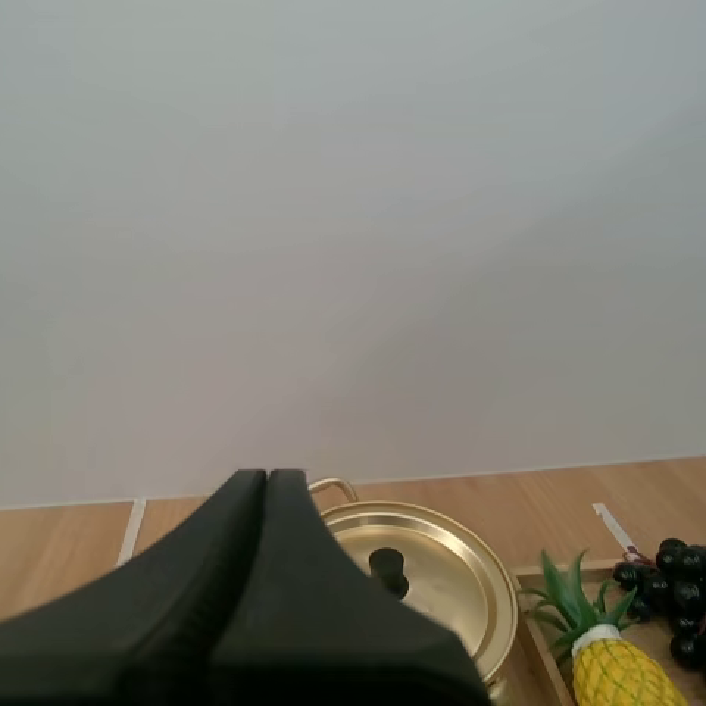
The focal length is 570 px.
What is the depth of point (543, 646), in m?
0.38
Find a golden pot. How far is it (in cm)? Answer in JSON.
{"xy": [459, 584], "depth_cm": 36.0}
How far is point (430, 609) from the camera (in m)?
0.34
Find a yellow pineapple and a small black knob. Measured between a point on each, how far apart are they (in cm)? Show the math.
Yellow pineapple: at (612, 675), depth ~ 32.0 cm
Small black knob: at (387, 562), depth ~ 35.2 cm
Difference across the image ~ 13.5 cm
Depth difference = 35.2 - 32.0 = 3.2 cm
Distance = sqrt(difference across the image**2 + depth difference**2) = sqrt(13.5**2 + 3.2**2) = 13.9 cm
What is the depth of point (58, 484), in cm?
57.1
